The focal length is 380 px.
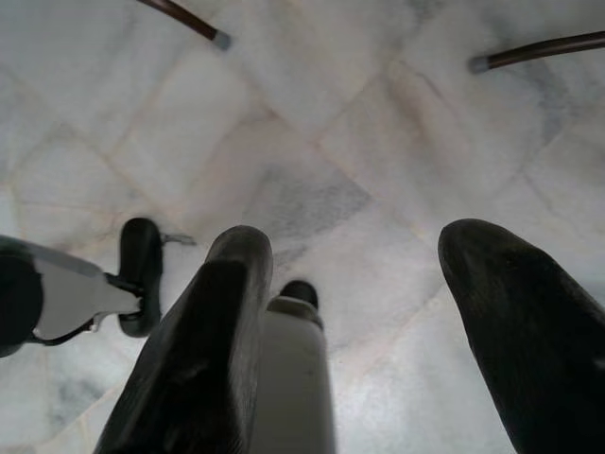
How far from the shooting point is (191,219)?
650 millimetres

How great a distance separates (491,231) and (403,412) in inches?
25.14

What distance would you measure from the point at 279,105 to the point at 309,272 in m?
0.289

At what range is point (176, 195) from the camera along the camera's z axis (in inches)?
25.67

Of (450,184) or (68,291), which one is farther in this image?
(450,184)

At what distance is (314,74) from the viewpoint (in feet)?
2.132

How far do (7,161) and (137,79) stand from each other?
27.0 cm

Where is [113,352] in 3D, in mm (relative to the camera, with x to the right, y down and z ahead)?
(-320, 223, 648)

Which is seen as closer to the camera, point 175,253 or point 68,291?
point 68,291

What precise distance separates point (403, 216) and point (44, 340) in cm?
51.2

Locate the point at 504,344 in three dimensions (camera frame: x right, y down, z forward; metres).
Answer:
(0.038, 0.023, 0.071)

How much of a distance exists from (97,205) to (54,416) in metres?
0.369

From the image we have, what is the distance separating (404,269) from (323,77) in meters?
0.351

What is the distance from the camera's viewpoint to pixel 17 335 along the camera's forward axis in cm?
31.9

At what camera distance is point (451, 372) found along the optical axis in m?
0.624

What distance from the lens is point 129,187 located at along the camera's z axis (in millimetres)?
656

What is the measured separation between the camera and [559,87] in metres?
0.632

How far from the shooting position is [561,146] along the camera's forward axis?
0.628 metres

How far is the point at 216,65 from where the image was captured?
2.153ft

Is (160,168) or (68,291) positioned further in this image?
(160,168)

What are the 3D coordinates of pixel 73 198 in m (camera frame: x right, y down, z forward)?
(-0.396, -0.040, 0.659)
